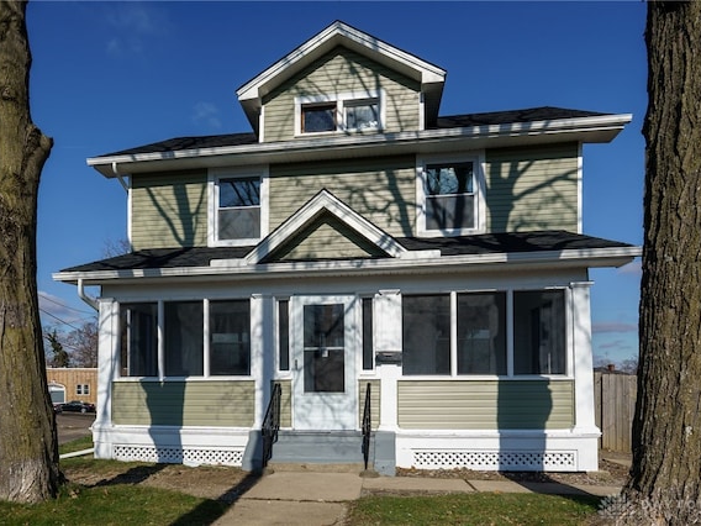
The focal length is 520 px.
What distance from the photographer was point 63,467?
27.8 ft

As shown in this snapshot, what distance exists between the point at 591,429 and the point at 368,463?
353cm

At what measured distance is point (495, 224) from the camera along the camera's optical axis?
9.61 m

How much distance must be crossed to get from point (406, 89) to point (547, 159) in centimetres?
297

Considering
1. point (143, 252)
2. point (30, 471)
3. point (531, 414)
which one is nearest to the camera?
point (30, 471)

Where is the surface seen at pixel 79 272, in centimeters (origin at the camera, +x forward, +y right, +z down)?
(911, -476, 16)

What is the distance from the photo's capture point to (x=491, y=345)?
886cm

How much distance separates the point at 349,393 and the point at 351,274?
2.02m

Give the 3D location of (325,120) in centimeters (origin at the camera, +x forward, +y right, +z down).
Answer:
(1055, -51, -288)

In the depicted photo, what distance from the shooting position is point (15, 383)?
231 inches

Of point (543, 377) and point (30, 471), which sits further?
point (543, 377)

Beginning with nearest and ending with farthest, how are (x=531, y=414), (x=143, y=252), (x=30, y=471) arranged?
(x=30, y=471) < (x=531, y=414) < (x=143, y=252)

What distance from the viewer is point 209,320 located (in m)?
9.38

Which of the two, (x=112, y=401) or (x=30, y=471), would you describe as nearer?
(x=30, y=471)

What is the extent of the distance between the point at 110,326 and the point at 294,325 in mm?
3424

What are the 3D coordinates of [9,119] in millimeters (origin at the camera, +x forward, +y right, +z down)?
(6058, -3998, -1686)

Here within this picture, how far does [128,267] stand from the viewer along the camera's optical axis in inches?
359

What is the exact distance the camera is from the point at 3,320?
19.4 feet

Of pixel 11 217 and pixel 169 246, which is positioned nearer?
pixel 11 217

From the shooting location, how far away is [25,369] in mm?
5907

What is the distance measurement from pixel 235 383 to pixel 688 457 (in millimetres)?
6924

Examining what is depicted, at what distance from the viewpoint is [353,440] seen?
844cm

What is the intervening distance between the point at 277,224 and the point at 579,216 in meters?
5.54
